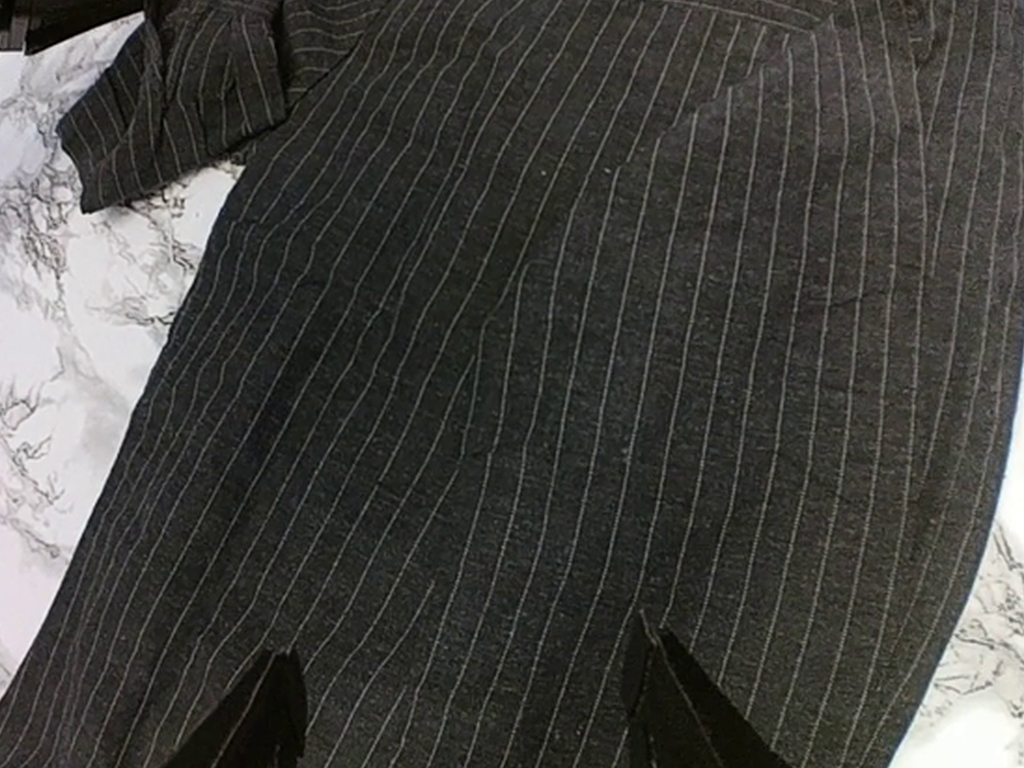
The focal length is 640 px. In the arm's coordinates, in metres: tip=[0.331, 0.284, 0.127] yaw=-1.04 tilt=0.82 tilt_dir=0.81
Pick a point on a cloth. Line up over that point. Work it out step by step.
Cloth: pixel (603, 314)
Where the gripper would land: (540, 623)
Gap right in the image ≈ 0.026 m
Gap up in the image ≈ 0.097 m
Image right, in the arm's axes = (cos(yaw), sin(yaw)) = (cos(-1.04), sin(-1.04)) = (0.506, -0.862)
Image up, in the arm's axes = (-sin(yaw), cos(yaw)) = (0.862, 0.506)
Move = gap right × image right + gap up × image up = 0.026 × (0.506, -0.862) + 0.097 × (0.862, 0.506) = (0.097, 0.027) m
Goal = tip + move = (0.331, 0.284) + (0.097, 0.027) = (0.428, 0.311) m
Distance to move = √(0.097² + 0.027²) = 0.101 m
Lined up to begin with (within 0.02 m)? 0.101 ≥ 0.02, so no
